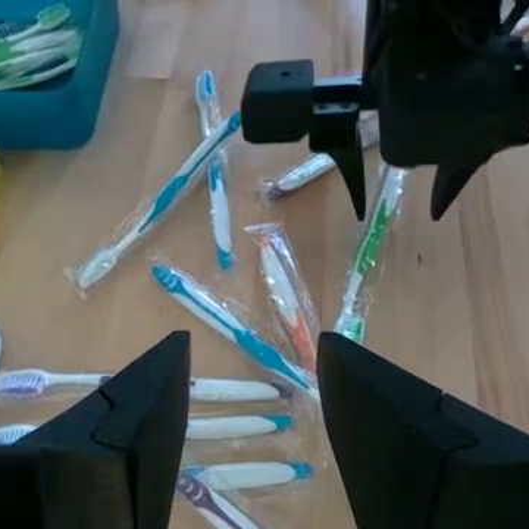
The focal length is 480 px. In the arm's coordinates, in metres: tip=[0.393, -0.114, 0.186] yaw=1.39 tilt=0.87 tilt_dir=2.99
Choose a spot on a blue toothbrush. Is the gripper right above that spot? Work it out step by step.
Blue toothbrush: pixel (219, 316)
Spot straight below the gripper: (239, 464)
Gap right in the picture ~ -0.010 m
Gap up in the picture ~ 0.089 m
Picture right, in the arm's axes = (cos(yaw), sin(yaw)) = (cos(1.39), sin(1.39)) = (0.180, 0.984)
Picture up, in the arm's axes = (-sin(yaw), cos(yaw)) = (-0.984, 0.180)
Move = gap right * picture right + gap up * picture up = -0.010 * (0.180, 0.984) + 0.089 * (-0.984, 0.180) = (-0.089, 0.006) m
New position = tip + move = (0.393, -0.114) + (-0.089, 0.006) = (0.304, -0.108) m
Length of the move = sqrt((-0.089)**2 + 0.006**2) = 0.089 m
Lined up (within 0.02 m)? 0.089 >= 0.02, so no
